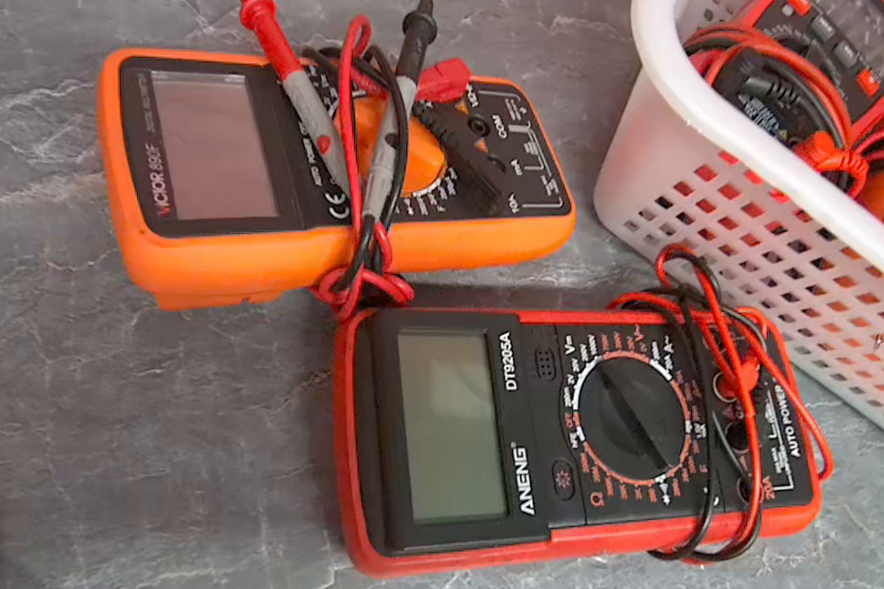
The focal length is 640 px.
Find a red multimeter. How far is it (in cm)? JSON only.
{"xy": [520, 429], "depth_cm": 22.5}
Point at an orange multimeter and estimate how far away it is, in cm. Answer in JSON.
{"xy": [228, 204], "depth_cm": 20.2}
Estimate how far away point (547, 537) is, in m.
0.216
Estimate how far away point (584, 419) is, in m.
0.234
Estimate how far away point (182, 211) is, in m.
0.195
